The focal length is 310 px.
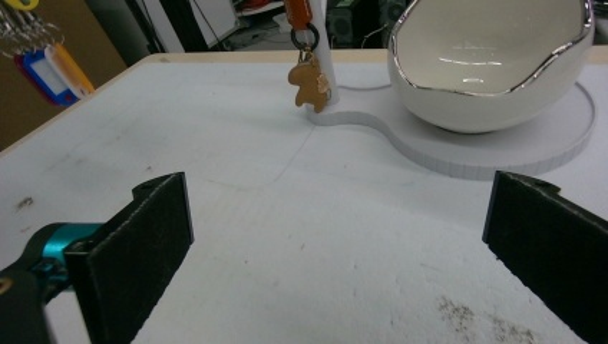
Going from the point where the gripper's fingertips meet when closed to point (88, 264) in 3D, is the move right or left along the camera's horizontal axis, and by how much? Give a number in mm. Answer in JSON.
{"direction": "left", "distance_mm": 47}

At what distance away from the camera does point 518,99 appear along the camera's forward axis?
201mm

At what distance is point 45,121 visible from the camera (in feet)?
5.43

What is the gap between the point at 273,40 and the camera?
2395 mm

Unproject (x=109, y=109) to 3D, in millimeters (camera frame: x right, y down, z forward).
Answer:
(-317, -101, 506)

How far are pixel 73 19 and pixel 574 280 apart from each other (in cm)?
223.5

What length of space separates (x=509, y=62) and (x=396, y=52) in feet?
0.34

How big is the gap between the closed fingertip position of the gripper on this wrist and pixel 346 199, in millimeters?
148

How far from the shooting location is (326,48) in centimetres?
30.1

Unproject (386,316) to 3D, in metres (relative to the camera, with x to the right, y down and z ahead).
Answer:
(0.049, 0.087, 0.186)

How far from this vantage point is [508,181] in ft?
0.27

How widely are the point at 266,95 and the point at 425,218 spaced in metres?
0.27

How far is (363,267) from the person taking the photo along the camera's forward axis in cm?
21.1

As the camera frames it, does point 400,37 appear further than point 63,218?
No

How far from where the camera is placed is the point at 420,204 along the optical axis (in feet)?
0.78

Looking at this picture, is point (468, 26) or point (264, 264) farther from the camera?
point (468, 26)

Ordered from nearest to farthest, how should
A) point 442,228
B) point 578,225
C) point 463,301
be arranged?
point 578,225
point 463,301
point 442,228

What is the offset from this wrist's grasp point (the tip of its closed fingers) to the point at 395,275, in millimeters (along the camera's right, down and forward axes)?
(50, 61, 90)

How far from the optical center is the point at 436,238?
21.4cm

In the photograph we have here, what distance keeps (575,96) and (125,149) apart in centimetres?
48.1

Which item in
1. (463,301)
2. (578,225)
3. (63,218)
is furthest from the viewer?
(63,218)

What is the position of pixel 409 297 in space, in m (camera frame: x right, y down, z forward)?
(0.065, 0.077, 0.190)

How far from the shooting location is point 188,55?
0.67 m

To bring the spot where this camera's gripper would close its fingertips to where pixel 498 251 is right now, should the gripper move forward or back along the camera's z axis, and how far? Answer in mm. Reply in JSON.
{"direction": "back", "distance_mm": 25}

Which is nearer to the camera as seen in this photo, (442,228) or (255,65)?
(442,228)

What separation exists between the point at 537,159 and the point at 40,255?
278 mm

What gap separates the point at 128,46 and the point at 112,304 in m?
2.54
